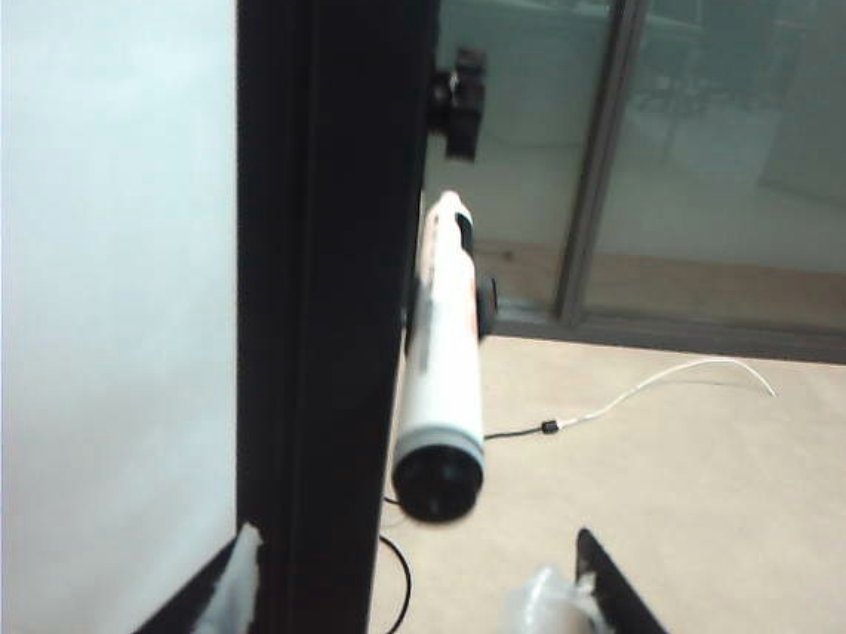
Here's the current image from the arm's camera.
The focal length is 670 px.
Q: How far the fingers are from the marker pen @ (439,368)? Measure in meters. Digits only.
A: 0.035
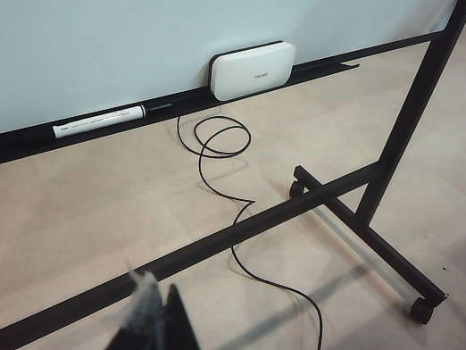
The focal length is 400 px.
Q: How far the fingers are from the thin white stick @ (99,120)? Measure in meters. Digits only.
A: 0.395
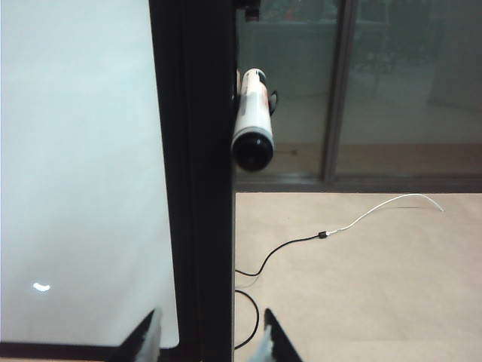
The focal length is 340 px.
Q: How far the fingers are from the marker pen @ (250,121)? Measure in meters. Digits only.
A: 0.069
